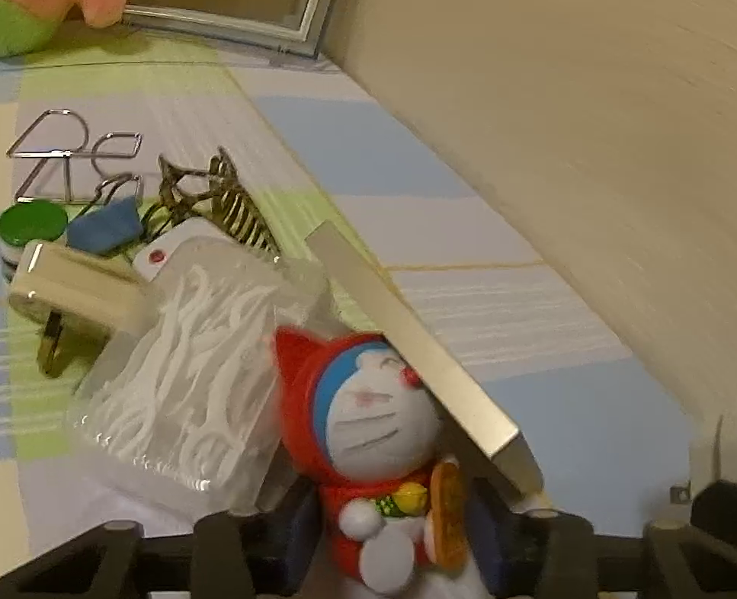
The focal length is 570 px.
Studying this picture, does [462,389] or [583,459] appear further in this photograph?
[583,459]

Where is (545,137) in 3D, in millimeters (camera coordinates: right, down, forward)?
(110, -104, 338)

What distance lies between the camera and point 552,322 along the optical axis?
290mm

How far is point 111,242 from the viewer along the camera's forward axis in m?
0.232

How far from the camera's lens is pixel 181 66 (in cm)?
42.9

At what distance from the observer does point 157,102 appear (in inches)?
14.40

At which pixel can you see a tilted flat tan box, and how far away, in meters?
[412,331], 0.143 meters

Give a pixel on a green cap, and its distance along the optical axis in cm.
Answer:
(31,222), 19.1 cm

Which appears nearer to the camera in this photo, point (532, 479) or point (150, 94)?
point (532, 479)

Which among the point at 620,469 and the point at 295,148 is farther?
the point at 295,148

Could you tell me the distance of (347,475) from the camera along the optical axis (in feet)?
0.451

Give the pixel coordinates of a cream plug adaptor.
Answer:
(69, 293)

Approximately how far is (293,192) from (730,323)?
0.245 m

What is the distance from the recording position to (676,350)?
273 millimetres

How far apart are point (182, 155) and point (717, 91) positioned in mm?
296

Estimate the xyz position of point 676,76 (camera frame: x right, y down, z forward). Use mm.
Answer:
(160, -122, 253)

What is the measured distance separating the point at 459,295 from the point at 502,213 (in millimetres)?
118

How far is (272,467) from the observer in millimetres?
159

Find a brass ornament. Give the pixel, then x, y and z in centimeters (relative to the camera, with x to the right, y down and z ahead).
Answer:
(229,202), at (-6.4, -4.6, 25.7)

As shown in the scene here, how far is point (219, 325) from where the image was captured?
0.557 ft

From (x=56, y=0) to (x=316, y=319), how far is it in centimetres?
39.0
